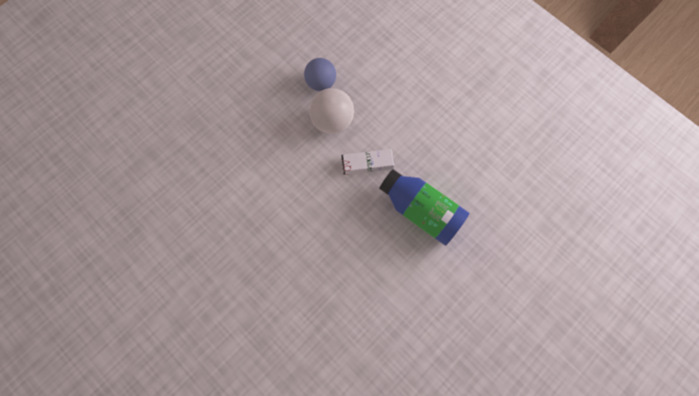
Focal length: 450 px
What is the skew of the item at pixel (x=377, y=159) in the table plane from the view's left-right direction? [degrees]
7°
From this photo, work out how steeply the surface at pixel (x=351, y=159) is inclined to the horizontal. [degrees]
0°
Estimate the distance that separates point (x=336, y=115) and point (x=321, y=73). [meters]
0.068 m
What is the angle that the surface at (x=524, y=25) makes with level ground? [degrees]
0°
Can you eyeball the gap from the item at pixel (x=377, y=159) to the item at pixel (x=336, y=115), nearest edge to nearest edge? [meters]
0.028 m
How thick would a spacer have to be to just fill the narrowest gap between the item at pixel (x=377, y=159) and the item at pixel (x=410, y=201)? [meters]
0.011 m
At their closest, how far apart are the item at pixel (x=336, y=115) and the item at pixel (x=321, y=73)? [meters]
0.009 m
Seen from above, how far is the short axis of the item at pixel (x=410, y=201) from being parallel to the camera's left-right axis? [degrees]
55°
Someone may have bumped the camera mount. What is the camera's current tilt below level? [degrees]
74°
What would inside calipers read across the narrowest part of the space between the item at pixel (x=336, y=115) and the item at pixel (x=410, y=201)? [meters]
0.081 m
